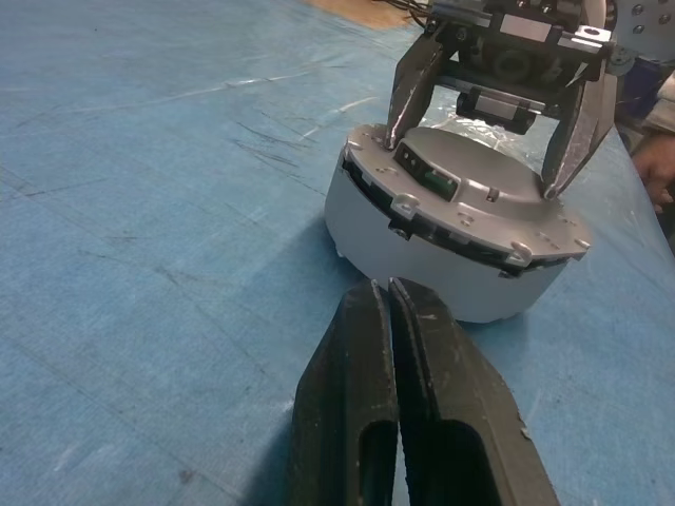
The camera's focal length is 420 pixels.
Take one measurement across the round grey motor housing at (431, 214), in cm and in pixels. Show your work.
Real span ≈ 8.3 cm
Opposite edges: (335, 172), (559, 271)
Apparent span = √((559 − 335)² + (271 − 172)²) = 245 px
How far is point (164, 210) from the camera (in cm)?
15.8
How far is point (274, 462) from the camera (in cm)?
9.8
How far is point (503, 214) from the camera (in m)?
0.13
